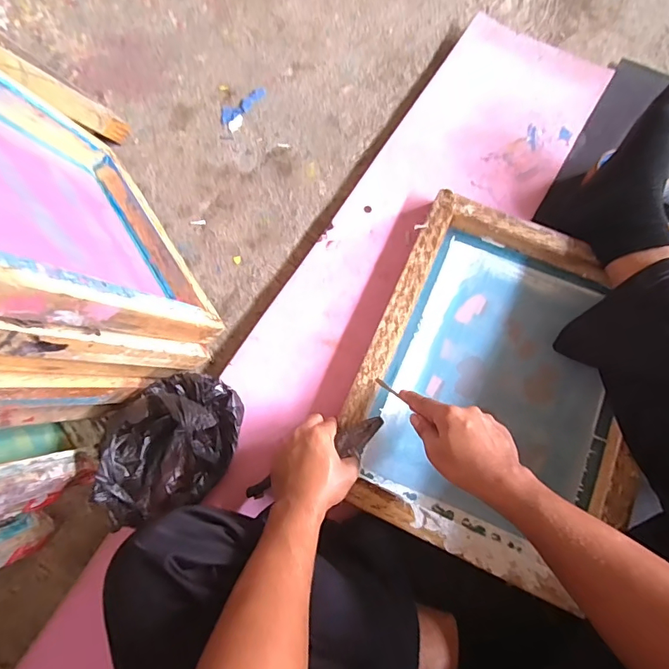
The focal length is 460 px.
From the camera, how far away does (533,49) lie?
2.640 ft

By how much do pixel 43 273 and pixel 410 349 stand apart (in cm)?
45.9

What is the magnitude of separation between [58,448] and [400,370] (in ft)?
1.540

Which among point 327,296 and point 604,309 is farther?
point 327,296

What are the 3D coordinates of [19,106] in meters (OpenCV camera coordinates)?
(-0.398, -0.287, 0.575)

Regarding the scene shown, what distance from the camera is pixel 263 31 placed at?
2.841 ft

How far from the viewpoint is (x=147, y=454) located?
2.011 feet

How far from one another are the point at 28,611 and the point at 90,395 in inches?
11.62

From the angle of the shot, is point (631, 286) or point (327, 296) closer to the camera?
point (631, 286)

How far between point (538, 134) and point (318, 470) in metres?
0.656

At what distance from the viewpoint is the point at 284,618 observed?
377 mm

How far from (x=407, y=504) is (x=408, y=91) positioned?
2.267 feet

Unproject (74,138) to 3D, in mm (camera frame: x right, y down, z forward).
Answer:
(-375, -283, 657)

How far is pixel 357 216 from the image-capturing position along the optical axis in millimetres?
725

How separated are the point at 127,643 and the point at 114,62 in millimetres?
922

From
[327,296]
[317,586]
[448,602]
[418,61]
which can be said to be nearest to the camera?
[317,586]

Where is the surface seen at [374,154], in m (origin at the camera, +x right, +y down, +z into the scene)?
(0.067, -0.302, 0.763)

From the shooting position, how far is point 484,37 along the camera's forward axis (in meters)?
0.810

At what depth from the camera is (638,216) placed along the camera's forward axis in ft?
2.076

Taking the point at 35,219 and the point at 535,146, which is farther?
the point at 535,146

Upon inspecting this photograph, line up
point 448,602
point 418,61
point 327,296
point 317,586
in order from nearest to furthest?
point 317,586, point 448,602, point 327,296, point 418,61

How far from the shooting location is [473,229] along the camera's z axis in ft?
2.255

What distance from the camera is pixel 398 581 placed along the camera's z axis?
1.800 feet
